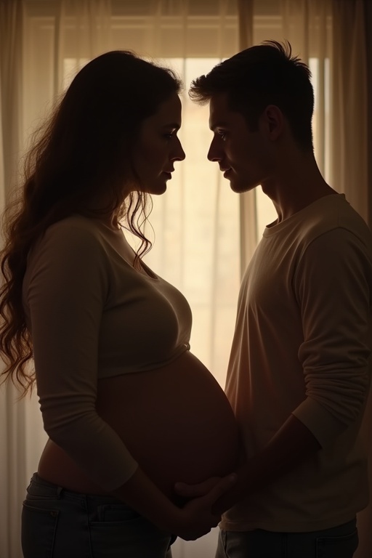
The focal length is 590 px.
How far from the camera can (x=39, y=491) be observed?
1154 mm

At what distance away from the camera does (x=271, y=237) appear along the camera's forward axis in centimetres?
141

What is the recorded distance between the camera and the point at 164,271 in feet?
8.19

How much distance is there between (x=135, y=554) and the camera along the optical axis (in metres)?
1.14

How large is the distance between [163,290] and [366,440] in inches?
58.2

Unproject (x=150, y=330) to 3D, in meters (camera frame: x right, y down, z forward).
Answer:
(-0.07, 0.10, 1.13)

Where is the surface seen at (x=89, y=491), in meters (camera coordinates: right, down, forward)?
(-0.18, 0.40, 1.12)

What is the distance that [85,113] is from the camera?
3.87 feet

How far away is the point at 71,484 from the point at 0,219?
62.1 inches

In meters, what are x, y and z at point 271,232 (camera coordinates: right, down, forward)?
(0.21, -0.11, 1.43)

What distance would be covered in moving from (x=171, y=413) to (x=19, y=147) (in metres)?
1.69

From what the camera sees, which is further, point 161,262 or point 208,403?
point 161,262

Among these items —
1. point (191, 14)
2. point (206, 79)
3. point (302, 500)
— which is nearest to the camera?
point (302, 500)

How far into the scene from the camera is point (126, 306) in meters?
1.12

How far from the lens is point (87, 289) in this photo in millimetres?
1033

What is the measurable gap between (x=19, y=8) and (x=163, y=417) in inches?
78.5

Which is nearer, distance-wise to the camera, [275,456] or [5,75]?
[275,456]

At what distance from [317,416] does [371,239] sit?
399mm

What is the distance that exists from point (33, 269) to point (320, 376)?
1.95 feet

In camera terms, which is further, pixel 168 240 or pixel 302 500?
pixel 168 240

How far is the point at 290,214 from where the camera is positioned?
4.60 feet

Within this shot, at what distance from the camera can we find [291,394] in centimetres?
126

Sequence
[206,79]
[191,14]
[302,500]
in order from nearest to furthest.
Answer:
[302,500]
[206,79]
[191,14]
